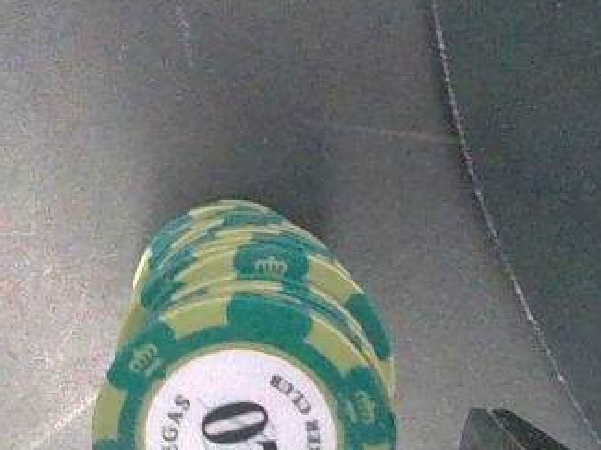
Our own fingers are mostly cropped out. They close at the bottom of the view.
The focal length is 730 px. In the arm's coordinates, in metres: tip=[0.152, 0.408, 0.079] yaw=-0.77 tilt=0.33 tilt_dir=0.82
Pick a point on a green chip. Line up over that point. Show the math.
Green chip: at (245, 423)
Where the gripper would land: (218, 447)
Offset right in the picture ≈ 0.003 m
Offset up in the picture ≈ 0.004 m
Picture right, in the arm's axes = (cos(yaw), sin(yaw)) = (cos(-0.77), sin(-0.77)) = (0.718, -0.696)
Picture up, in the arm's axes = (-sin(yaw), cos(yaw)) = (0.696, 0.718)
Move = offset right × picture right + offset up × picture up = 0.003 × (0.718, -0.696) + 0.004 × (0.696, 0.718) = (0.005, 0.001) m
Goal = tip + move = (0.152, 0.408) + (0.005, 0.001) = (0.157, 0.409) m
Distance to move = √(0.005² + 0.001²) = 0.005 m
Lined up before moving (within 0.02 m)? 0.005 < 0.02, so yes
